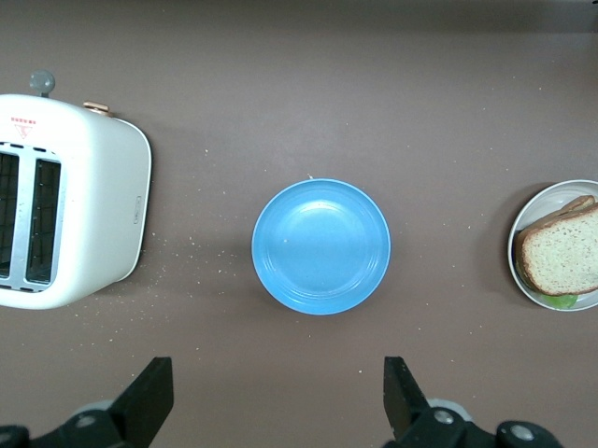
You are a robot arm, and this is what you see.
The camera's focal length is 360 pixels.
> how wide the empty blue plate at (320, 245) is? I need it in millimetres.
199 millimetres
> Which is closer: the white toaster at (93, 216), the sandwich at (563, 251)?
the white toaster
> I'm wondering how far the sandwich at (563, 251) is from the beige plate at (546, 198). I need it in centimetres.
8.5 centimetres
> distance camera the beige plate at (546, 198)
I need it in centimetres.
53.6 centimetres
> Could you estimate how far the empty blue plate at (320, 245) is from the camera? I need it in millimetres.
535 millimetres
